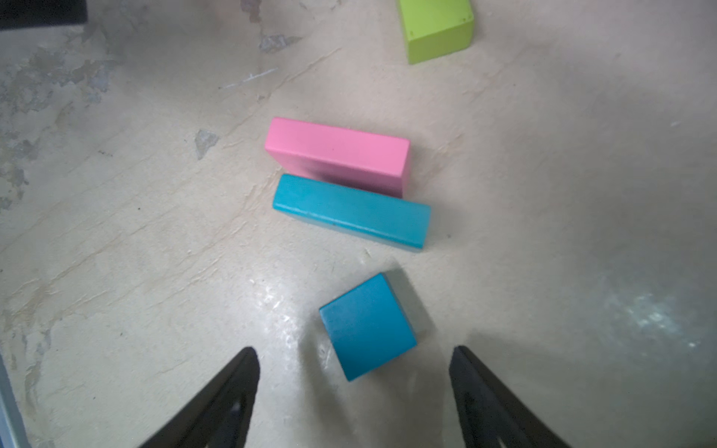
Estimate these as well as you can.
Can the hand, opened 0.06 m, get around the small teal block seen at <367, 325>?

Yep

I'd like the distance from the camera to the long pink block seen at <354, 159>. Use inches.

3.9 in

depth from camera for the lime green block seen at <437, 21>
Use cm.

11.6 cm

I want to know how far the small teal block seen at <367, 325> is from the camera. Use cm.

9.9 cm

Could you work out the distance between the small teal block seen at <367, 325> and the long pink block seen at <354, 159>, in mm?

61 mm

